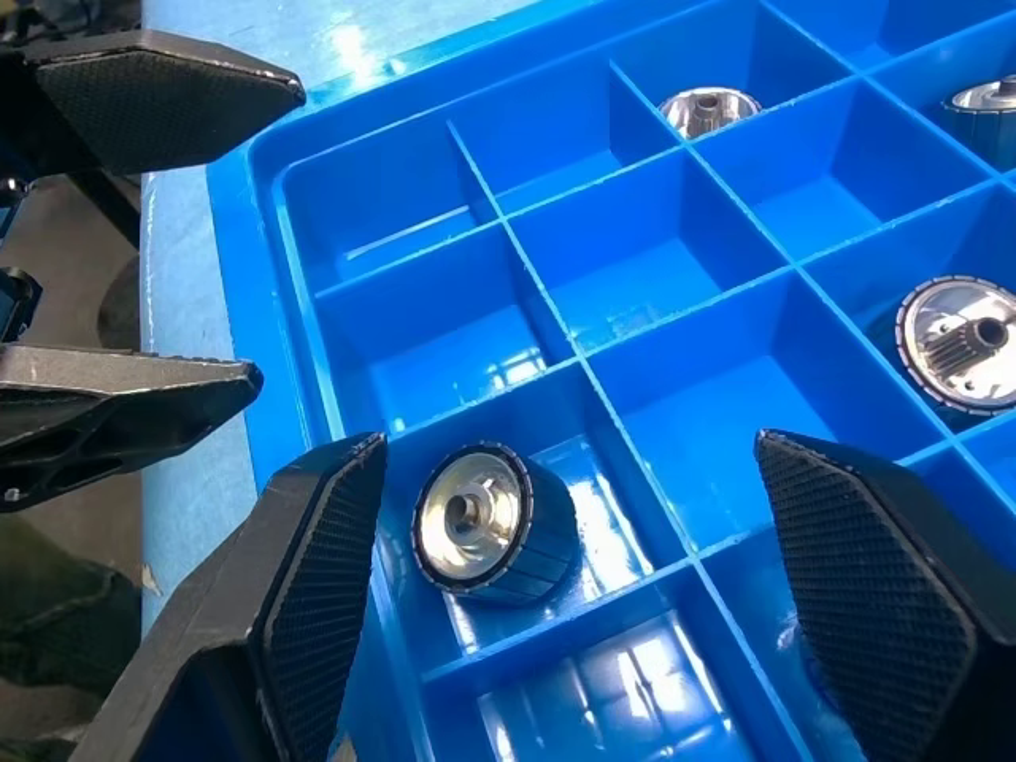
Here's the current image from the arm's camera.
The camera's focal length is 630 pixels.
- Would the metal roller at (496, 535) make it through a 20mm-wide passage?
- No
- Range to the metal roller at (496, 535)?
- Roughly 136mm.
